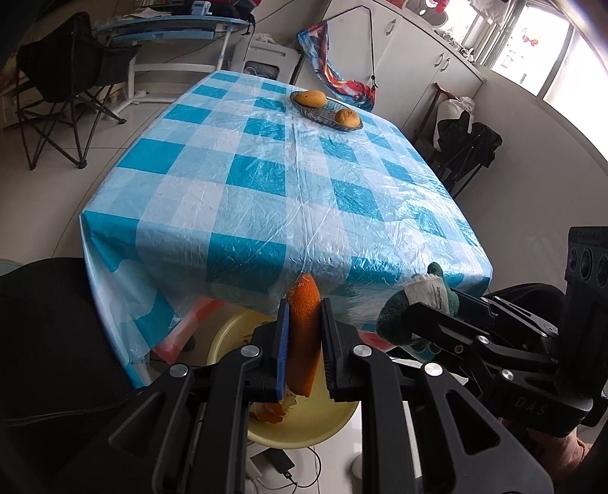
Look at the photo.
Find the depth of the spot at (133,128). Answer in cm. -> 84.7cm
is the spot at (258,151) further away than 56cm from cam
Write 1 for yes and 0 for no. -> 0
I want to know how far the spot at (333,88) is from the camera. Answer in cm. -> 108.5cm
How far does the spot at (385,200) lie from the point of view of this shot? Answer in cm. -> 26.9cm
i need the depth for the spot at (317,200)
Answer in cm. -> 22.1cm
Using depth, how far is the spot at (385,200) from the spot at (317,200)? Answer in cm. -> 10.0cm
